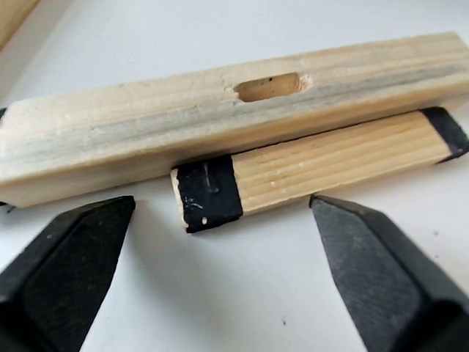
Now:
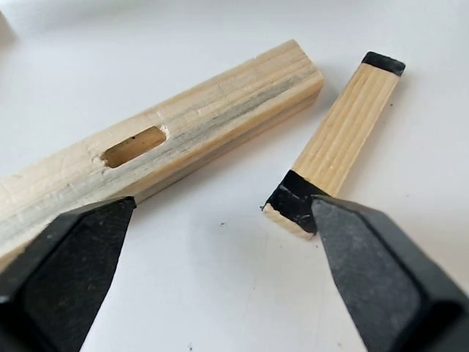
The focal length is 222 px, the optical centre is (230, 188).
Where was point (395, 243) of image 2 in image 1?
on the gripper
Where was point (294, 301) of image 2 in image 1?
hidden
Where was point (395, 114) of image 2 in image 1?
out of view
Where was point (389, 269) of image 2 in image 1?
on the gripper
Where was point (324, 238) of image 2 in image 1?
on the gripper
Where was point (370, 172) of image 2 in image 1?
out of view
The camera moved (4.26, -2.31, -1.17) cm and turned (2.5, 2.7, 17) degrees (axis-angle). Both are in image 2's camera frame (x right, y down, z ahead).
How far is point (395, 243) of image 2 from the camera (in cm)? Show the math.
Match in image 1: it moves with the camera, so can't triangulate
Depth by eye ≈ 5.7 cm
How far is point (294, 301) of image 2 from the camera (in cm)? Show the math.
Match in image 1: hidden, so can't triangulate
Depth by eye ≈ 10.1 cm
